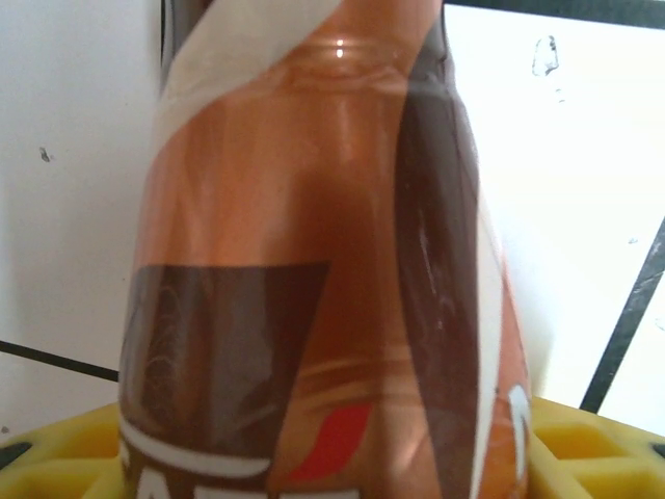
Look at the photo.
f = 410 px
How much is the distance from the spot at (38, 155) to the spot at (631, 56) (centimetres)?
12.2 centimetres
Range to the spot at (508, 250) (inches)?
3.2 inches
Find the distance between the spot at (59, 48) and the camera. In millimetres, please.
86 millimetres
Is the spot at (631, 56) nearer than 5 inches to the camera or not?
Yep
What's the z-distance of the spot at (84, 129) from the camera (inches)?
3.6 inches
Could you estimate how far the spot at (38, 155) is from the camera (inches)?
3.7 inches
